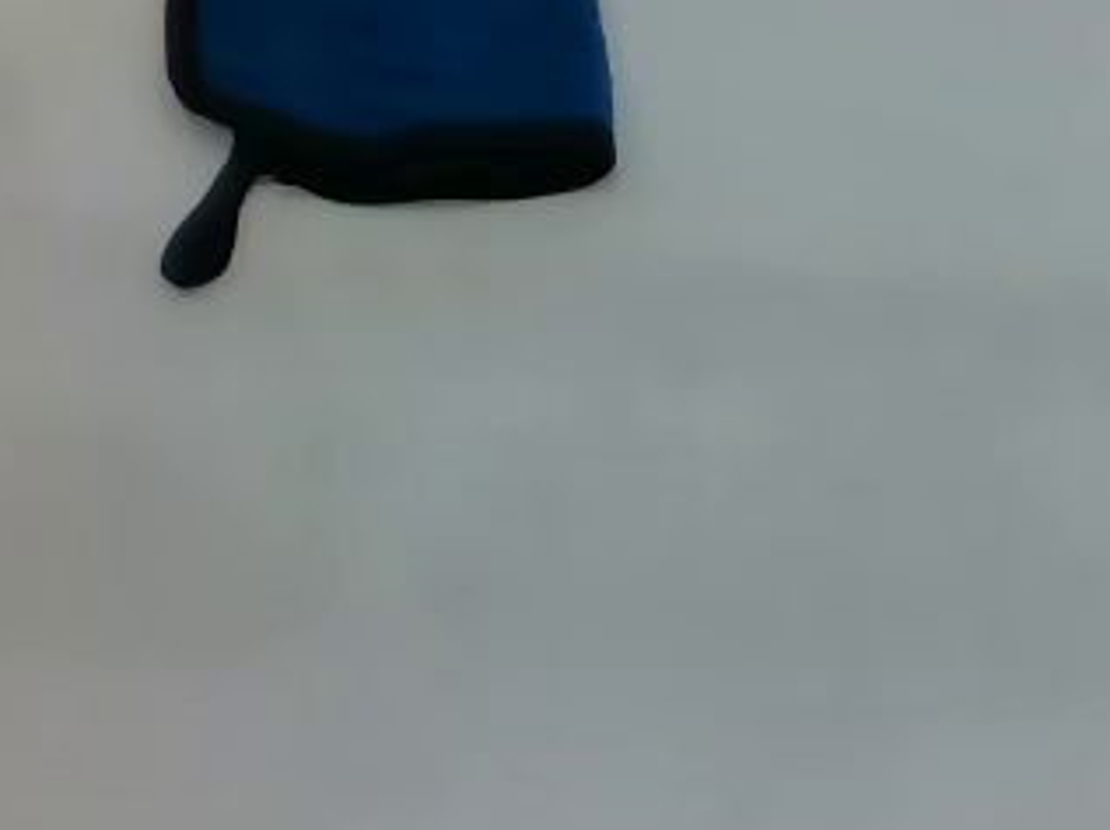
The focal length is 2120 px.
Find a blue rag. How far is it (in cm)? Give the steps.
Pixel: (383, 1)
Edge pixels: (169, 63), (603, 42)
Size in the image = sqrt((603 - 169)^2 + (63 - 42)^2) = 435 px
Actual size: about 11.3 cm
Depth = focal length * actual size / size in the image = 2120 * 11.3 / 435 = 55.1 cm
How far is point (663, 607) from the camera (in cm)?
49.7
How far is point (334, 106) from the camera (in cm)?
55.2
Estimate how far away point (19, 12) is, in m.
0.568
